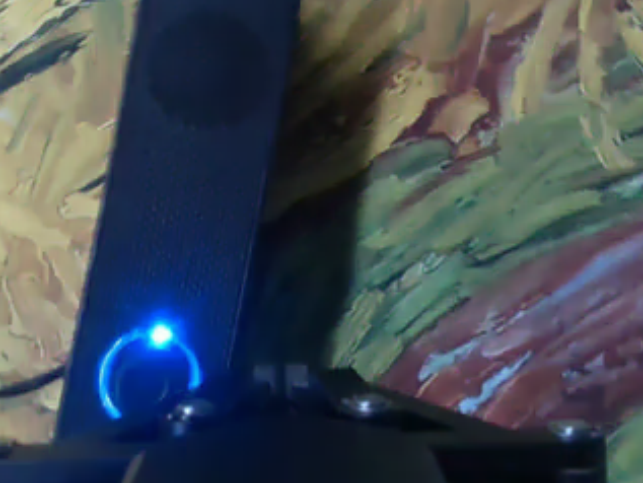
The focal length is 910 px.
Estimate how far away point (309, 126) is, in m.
0.379
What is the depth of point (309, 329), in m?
0.378
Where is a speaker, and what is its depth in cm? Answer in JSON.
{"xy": [213, 47], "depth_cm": 31.6}
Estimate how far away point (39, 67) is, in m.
0.379
